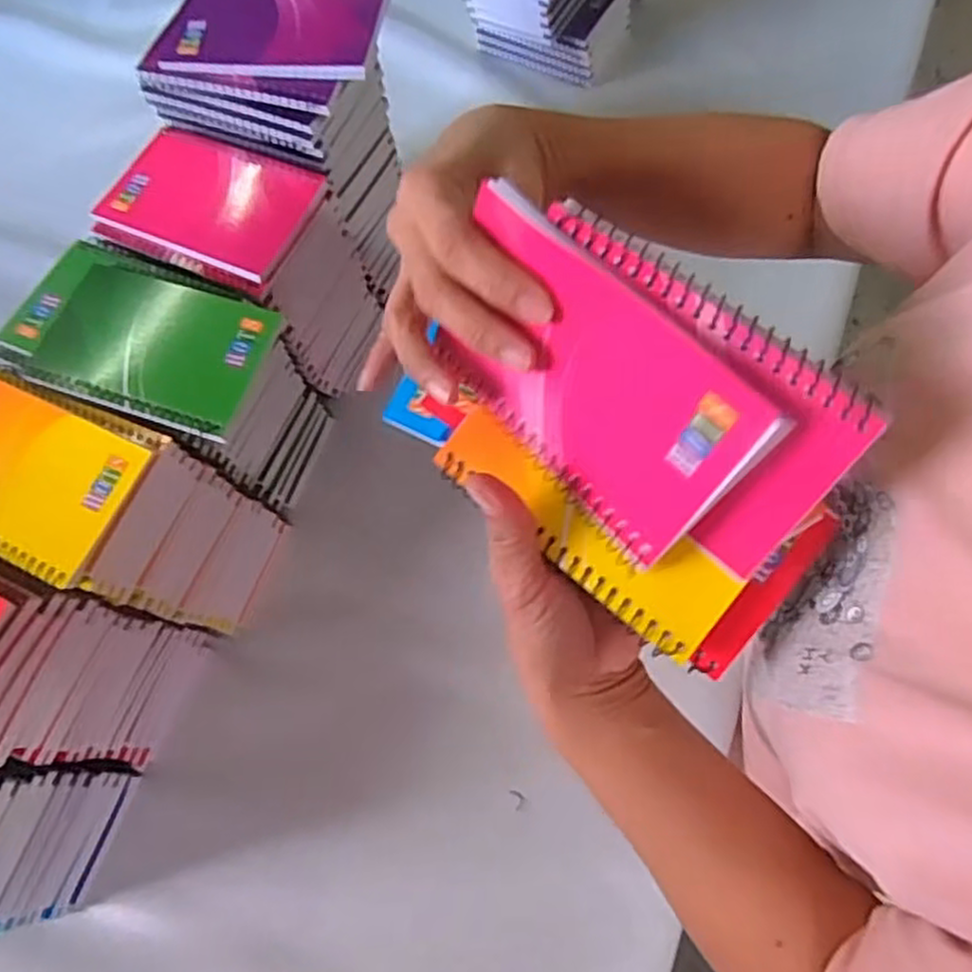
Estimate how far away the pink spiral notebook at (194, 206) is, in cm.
46.0
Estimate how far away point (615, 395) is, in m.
0.259
